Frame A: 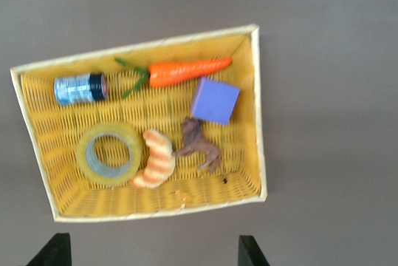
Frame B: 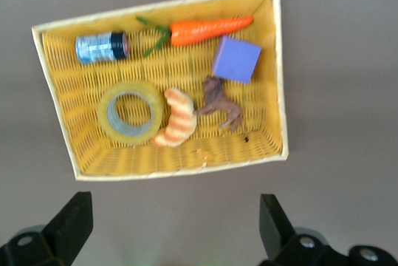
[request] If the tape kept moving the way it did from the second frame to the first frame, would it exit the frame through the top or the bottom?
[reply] the bottom
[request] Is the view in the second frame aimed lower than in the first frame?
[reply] yes
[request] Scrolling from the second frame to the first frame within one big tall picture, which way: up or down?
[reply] up
